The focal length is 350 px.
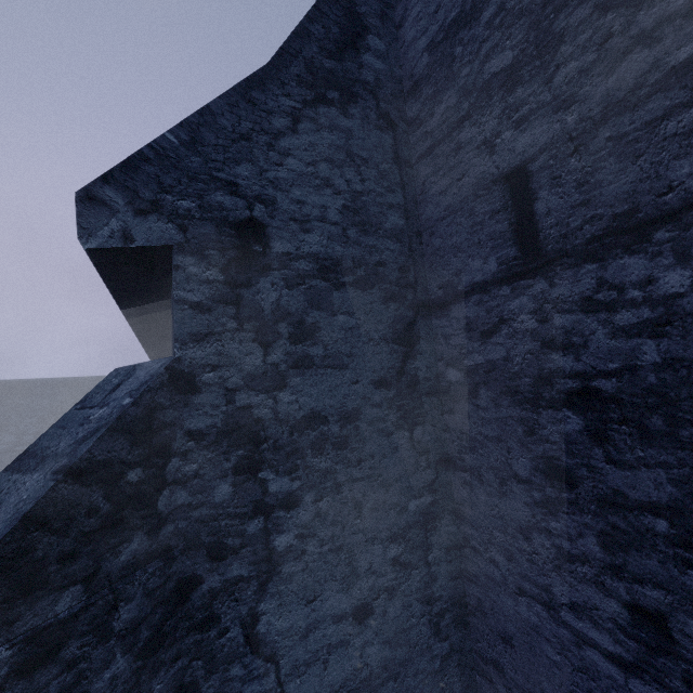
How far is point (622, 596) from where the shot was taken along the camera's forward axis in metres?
2.13

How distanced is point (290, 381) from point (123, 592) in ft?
5.31

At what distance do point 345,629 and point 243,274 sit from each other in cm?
292

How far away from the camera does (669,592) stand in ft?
6.31

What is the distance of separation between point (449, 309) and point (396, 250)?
80 centimetres

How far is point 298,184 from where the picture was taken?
311 centimetres

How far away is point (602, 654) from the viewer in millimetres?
2232

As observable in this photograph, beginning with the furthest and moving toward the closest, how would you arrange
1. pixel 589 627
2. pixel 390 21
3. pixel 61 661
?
1. pixel 390 21
2. pixel 589 627
3. pixel 61 661

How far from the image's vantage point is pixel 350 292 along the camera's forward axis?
320cm

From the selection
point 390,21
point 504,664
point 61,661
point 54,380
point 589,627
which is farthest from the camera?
point 54,380

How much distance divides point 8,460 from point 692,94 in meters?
40.8

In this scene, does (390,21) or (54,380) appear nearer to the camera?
(390,21)

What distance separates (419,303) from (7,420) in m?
41.0

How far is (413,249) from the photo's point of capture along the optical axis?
3615 millimetres

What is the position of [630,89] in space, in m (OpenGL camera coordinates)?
(1.66, 1.50, -2.03)

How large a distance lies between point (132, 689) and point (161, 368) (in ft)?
5.94

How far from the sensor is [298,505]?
2701 mm

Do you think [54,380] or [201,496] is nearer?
[201,496]

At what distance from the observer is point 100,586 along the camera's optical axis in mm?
1881

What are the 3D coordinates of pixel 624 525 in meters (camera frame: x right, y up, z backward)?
(1.69, -1.09, -2.11)

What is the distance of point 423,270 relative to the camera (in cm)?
364

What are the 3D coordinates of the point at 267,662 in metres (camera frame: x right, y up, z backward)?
(-0.55, -2.23, -2.45)

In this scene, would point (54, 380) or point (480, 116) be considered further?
point (54, 380)
